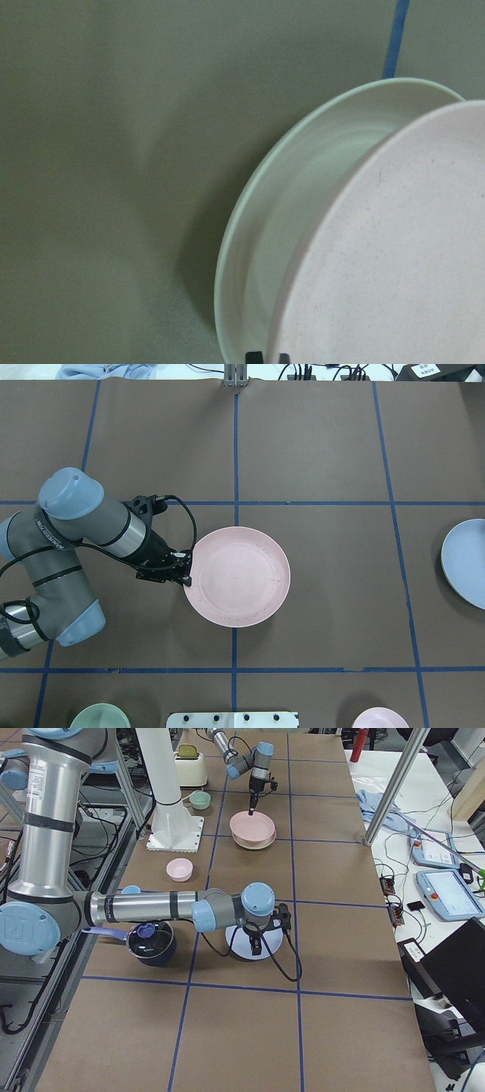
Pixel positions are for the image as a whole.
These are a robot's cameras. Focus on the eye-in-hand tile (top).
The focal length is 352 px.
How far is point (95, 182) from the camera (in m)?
0.170
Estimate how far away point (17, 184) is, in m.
0.157
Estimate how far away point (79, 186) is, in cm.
16.7
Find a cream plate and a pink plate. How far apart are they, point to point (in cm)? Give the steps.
Cream plate: pixel (304, 197), depth ~ 20.4 cm
Pink plate: pixel (401, 264), depth ~ 18.3 cm
Difference in the image plane ~ 5.8 cm
Depth difference = 20.4 - 18.3 = 2.1 cm
Straight-line distance = sqrt(difference in the image plane**2 + depth difference**2) = sqrt(5.8**2 + 2.1**2) = 6.2 cm
